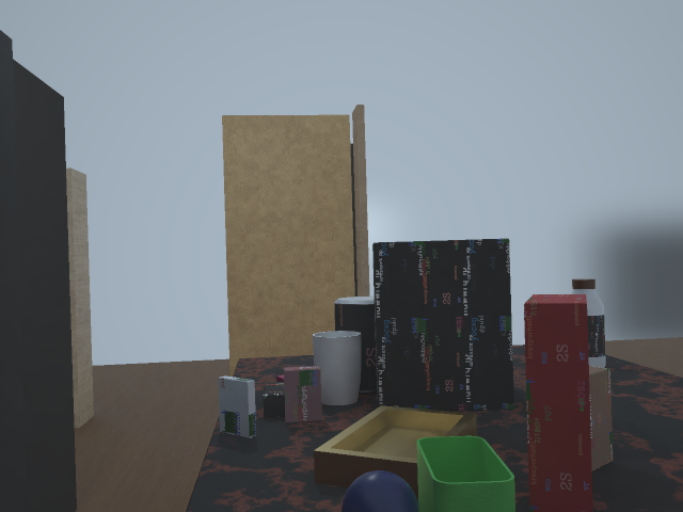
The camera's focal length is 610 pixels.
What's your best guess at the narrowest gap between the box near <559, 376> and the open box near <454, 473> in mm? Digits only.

23

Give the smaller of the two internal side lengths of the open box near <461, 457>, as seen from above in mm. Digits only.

41

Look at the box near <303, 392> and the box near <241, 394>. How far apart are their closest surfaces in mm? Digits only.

46

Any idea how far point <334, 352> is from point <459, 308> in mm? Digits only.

142

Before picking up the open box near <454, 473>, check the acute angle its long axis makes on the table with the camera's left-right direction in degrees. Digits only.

89

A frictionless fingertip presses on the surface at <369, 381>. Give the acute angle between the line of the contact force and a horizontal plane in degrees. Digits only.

0

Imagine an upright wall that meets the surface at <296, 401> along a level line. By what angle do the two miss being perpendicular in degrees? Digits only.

90

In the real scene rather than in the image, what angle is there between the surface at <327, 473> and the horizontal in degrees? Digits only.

90

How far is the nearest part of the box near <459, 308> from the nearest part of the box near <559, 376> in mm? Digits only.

180

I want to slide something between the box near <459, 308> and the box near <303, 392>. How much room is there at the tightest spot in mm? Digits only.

60

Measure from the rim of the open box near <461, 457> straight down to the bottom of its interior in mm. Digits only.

42

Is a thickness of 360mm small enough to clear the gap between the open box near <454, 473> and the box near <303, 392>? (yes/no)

no

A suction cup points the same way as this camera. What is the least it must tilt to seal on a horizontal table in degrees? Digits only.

90

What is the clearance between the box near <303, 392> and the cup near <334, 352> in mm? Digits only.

40

